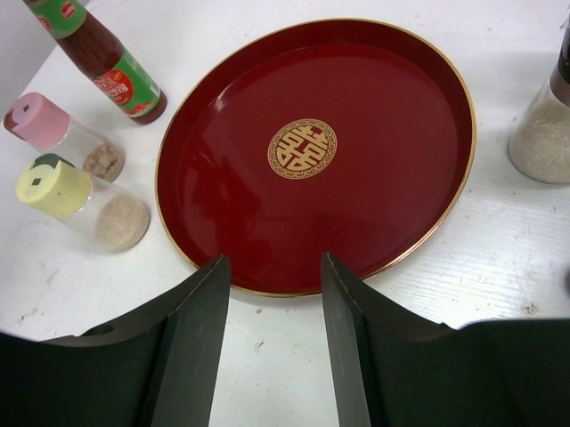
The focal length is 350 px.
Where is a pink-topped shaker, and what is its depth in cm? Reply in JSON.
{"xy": [34, 119], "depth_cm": 32.7}
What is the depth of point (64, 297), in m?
0.36
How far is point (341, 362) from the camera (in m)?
0.10
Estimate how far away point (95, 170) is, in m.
0.40
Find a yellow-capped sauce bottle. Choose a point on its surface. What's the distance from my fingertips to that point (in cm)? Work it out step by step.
Where the fingertips would meet: pixel (274, 262), depth ~ 14.9 cm
Yellow-capped sauce bottle: pixel (90, 44), depth ~ 34.2 cm
Forward = object depth - fingertip depth = 34.2 - 14.9 = 19.3 cm
Right of the fingertips ~ -18.9 cm
Down from the fingertips ~ -18.9 cm
Total distance = sqrt(forward**2 + right**2 + down**2) = sqrt(19.3**2 + (-18.9)**2 + (-18.9)**2) = 33.0 cm
